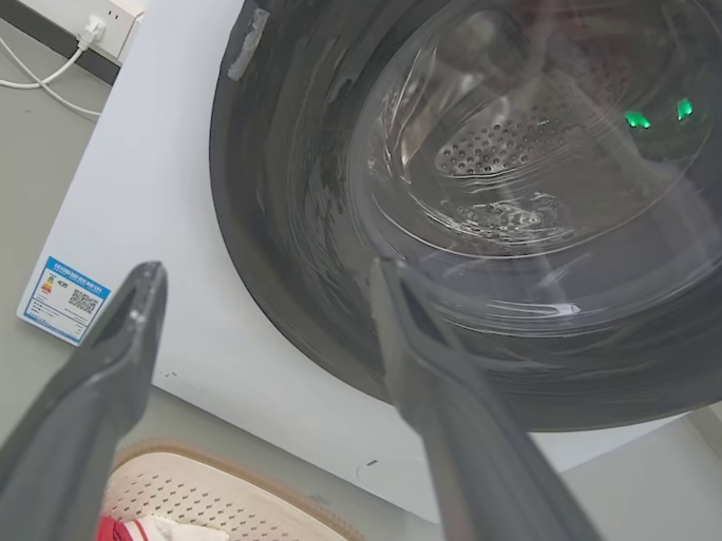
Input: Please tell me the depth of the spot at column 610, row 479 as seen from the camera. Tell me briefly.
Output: About 116.1 cm from the camera.
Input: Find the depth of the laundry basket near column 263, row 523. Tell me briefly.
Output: Estimated at 50.0 cm.
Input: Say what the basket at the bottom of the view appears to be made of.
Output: It appears to be made of plastic.
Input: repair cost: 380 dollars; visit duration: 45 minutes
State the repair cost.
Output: 380 dollars
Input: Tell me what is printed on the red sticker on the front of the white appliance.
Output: The sticker is blue and white, not red.
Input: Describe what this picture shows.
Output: A two-fingered gripper is held in front of a white front-loading washing machine with a round dark-rimmed door, with a basket holding some cloth on the floor below.
